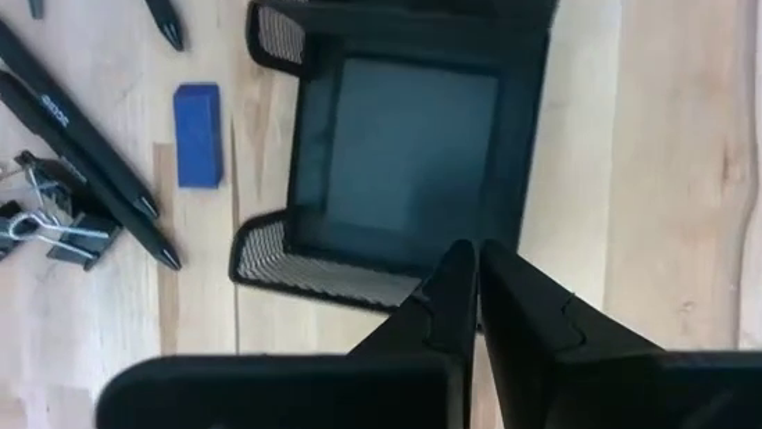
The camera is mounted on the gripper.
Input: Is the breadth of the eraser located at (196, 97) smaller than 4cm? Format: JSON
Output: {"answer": true}
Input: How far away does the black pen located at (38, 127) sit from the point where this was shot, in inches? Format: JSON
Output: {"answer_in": 8.8}
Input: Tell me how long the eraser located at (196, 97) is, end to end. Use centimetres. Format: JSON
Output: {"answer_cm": 5.0}
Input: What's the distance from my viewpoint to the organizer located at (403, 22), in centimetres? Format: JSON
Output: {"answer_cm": 17.0}
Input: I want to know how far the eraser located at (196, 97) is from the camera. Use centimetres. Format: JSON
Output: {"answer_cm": 21.0}
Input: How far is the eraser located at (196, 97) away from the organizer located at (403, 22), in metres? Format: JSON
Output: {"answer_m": 0.110}
